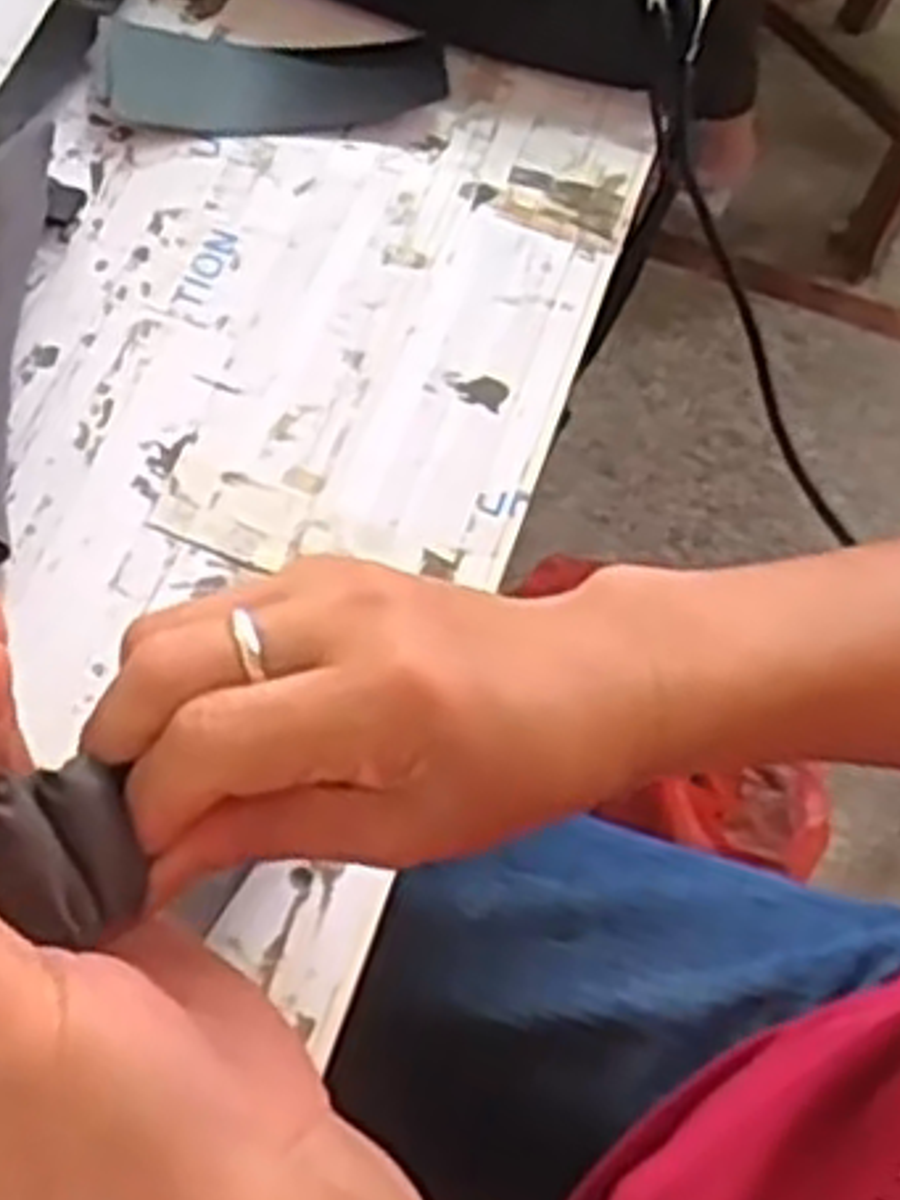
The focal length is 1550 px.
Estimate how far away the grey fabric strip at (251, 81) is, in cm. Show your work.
Opposite edges: (94, 70), (443, 99)
Actual size ≈ 15.4 cm
Size in the image = sqrt((443 - 94)^2 + (99 - 70)^2) = 350 px
Depth = focal length * actual size / size in the image = 1550 * 15.4 / 350 = 68.2 cm
